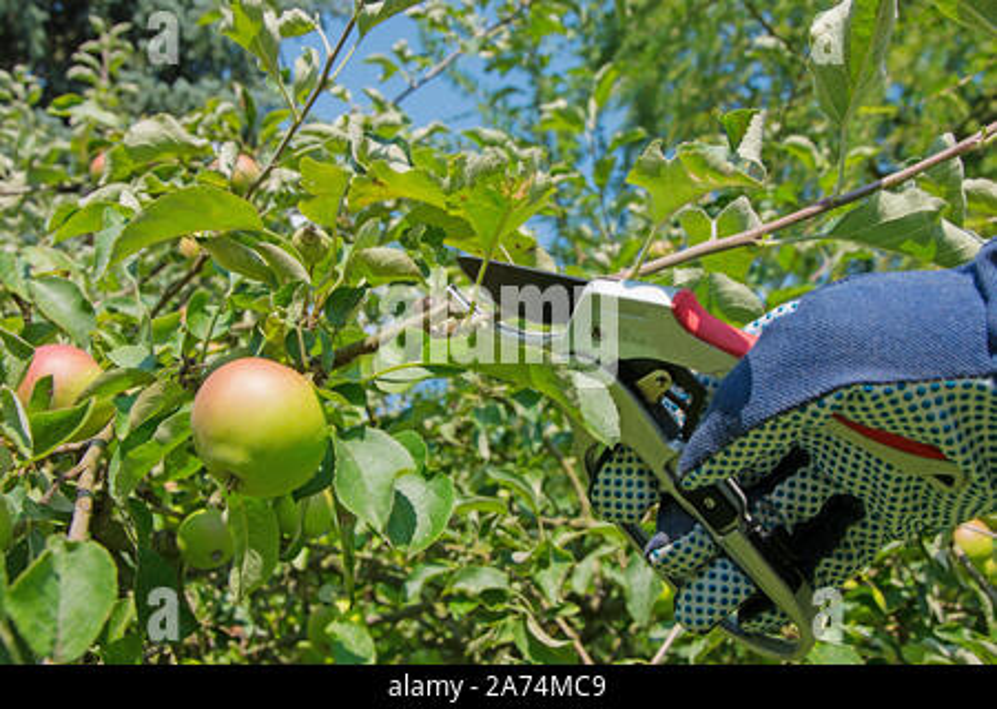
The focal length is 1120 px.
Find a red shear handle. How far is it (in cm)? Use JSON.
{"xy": [710, 326], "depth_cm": 45.2}
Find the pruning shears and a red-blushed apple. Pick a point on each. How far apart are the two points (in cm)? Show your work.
Pruning shears: at (650, 404), depth ≈ 48.2 cm
Red-blushed apple: at (260, 426), depth ≈ 44.4 cm
Offset in the image plane ≈ 15.9 cm
Depth offset = 48.2 - 44.4 = 3.8 cm
Straight-line distance = sqrt(offset in the image plane^2 + depth offset^2) = sqrt(15.9^2 + 3.8^2) = 16.3 cm
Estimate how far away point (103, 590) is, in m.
0.379
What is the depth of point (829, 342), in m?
0.429
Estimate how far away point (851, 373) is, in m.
0.422
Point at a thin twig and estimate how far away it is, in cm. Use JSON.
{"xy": [306, 107], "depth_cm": 56.1}
